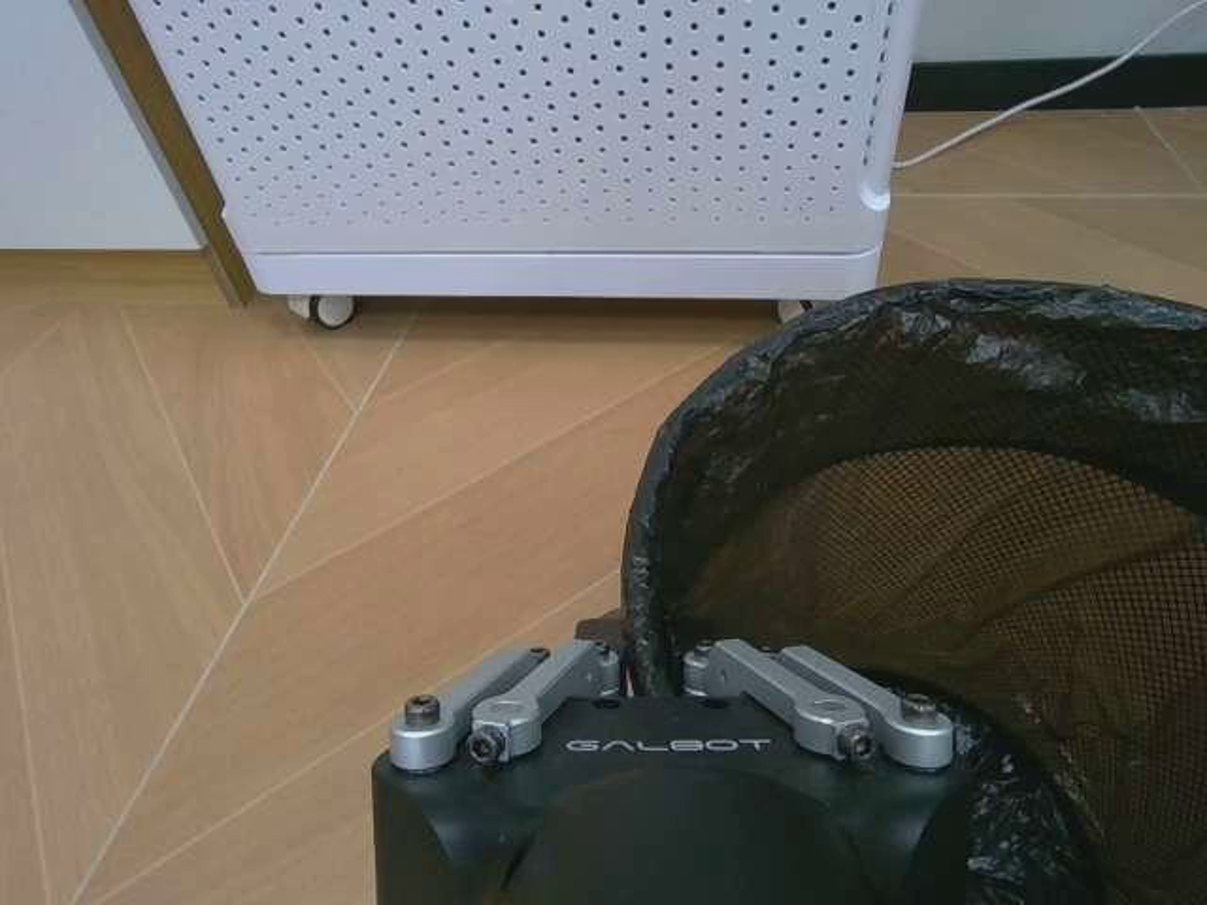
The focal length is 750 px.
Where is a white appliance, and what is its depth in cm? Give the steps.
Pixel: (530, 131)
Endpoints: (202, 150), (894, 150)
Size in pixels = 894 − 202 = 692 px
Physical size ≈ 54.9 cm
Depth = focal length × physical size / size in pixels = 750 × 54.9 / 692 = 59.5 cm
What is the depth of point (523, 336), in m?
0.725
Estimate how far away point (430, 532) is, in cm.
56.6
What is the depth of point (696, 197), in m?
0.586
